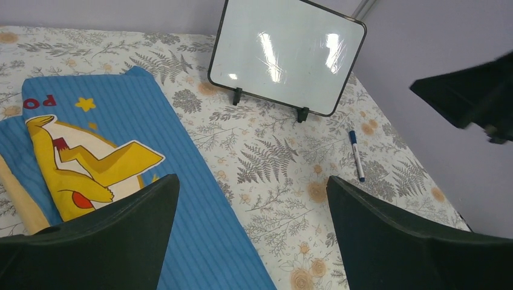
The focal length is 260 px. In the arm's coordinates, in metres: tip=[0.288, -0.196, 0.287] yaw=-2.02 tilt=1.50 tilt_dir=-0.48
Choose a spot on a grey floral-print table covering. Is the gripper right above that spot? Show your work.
Grey floral-print table covering: at (273, 156)
Where the gripper would land: (187, 267)
Offset right in the picture ≈ 0.139 m
Offset up in the picture ≈ 0.220 m
Picture right, in the arm's axes = (cos(yaw), sin(yaw)) = (cos(-2.02), sin(-2.02)) = (-0.434, -0.901)
Picture up, in the arm's axes = (-sin(yaw), cos(yaw)) = (0.901, -0.434)
Move = offset right · picture right + offset up · picture up = 0.139 · (-0.434, -0.901) + 0.220 · (0.901, -0.434) = (0.138, -0.221) m
Goal = tip + move = (0.288, -0.196) + (0.138, -0.221) = (0.426, -0.417) m
Distance to move = √(0.138² + (-0.221)²) = 0.261 m
Lined up (within 0.02 m)? 0.261 ≥ 0.02, so no
